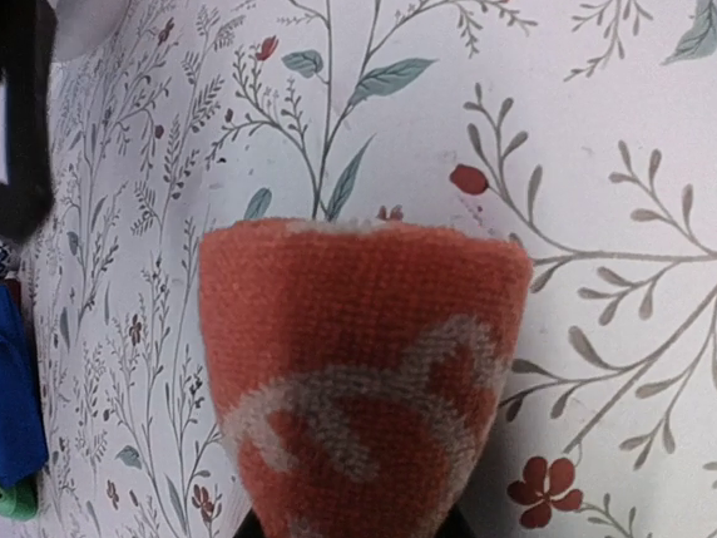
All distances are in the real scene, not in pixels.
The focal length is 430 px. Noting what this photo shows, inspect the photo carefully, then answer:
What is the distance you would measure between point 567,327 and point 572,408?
0.018 m

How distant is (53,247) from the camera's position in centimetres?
28.1

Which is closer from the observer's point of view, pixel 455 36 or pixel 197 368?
pixel 455 36

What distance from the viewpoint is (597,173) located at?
8.7 cm

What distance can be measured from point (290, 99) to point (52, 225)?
0.274 metres

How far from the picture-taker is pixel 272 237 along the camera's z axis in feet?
0.198

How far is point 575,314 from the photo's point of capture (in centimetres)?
8.7

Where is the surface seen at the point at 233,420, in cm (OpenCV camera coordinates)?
(-1.9, 2.4, 6.1)

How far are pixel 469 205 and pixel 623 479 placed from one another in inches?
3.02

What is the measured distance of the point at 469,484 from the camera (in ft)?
0.311

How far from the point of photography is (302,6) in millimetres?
150

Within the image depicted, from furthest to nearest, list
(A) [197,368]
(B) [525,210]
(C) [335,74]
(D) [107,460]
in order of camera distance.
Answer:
(D) [107,460] → (A) [197,368] → (C) [335,74] → (B) [525,210]

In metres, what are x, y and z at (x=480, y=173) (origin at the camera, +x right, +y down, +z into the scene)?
(0.031, -0.024, 0.103)

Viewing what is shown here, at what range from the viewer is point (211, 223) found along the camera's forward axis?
0.161 m

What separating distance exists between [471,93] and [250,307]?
0.278 ft

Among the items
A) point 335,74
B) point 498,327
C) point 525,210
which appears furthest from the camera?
point 335,74

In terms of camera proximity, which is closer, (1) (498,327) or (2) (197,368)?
(1) (498,327)

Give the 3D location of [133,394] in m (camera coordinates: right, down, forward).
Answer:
(-0.110, 0.062, 0.183)

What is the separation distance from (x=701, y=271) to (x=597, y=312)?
0.086 ft

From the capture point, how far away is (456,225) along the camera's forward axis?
0.347 feet

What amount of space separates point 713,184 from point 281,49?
0.153m

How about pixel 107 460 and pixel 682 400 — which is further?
pixel 107 460

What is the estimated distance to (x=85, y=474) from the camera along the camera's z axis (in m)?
0.217
